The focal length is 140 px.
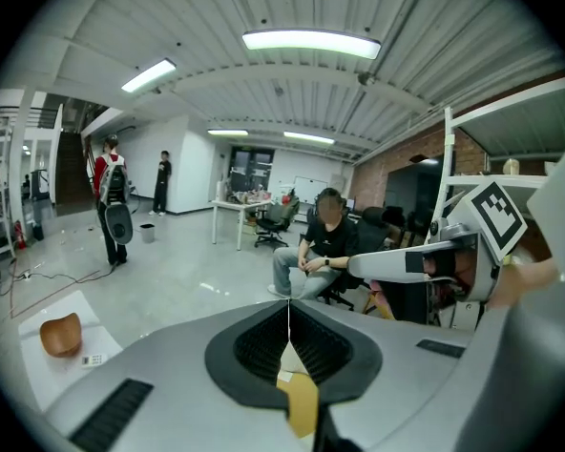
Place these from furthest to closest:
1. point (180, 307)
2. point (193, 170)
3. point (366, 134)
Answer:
point (193, 170) > point (366, 134) > point (180, 307)

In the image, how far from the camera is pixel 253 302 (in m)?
1.395

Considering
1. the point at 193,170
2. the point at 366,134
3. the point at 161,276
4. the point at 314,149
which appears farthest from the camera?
the point at 314,149

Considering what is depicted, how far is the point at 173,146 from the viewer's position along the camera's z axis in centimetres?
341.0

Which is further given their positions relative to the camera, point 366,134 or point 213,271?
point 366,134

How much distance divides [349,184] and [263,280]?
451.4cm

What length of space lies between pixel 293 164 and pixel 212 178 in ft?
9.924

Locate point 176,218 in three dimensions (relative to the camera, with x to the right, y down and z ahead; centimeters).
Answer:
(-294.1, -19.8, 356.7)

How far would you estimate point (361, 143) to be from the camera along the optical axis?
3.311m

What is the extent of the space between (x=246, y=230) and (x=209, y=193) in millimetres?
2772

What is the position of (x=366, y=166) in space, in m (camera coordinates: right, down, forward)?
(2.430, -1.743, 3.677)

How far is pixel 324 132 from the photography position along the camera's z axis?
11.259 ft

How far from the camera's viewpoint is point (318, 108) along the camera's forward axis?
8.277 feet

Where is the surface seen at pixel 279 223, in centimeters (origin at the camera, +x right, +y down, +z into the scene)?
(-6.3, -4.5, 272.1)

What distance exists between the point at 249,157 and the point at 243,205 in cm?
385.4

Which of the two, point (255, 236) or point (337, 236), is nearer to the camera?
point (337, 236)

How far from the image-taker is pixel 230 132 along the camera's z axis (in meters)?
3.573

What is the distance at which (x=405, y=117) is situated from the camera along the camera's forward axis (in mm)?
1764

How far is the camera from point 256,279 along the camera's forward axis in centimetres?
179.8

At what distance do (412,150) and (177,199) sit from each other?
563.0 centimetres

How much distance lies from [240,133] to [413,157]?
3984 mm

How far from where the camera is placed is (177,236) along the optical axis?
100.21 inches
